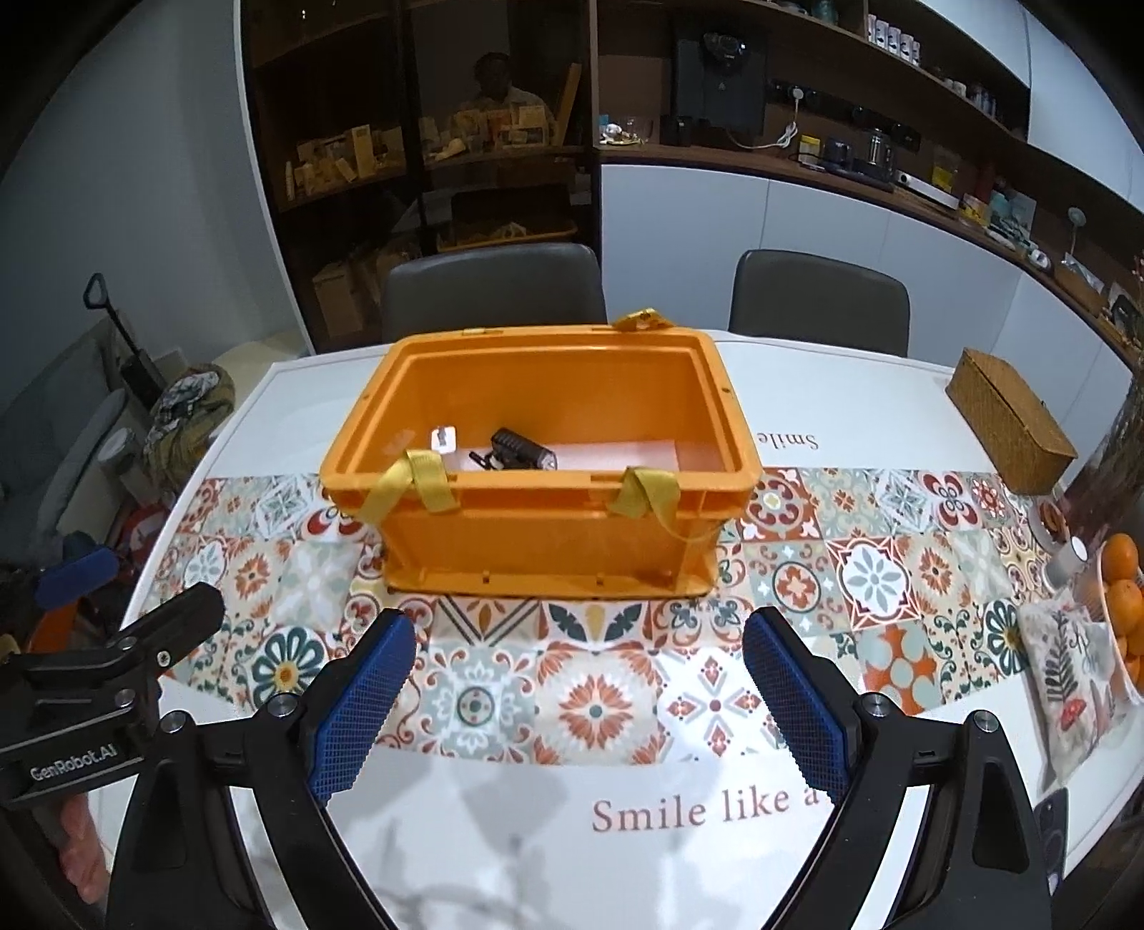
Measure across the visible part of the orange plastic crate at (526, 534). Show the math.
True size: about 23.4 cm
Opposite edges: (540, 327), (540, 596)
Size in the image = 596 - 327 = 269 px
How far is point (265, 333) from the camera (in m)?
1.334
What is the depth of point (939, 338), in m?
1.046
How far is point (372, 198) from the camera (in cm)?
117.5
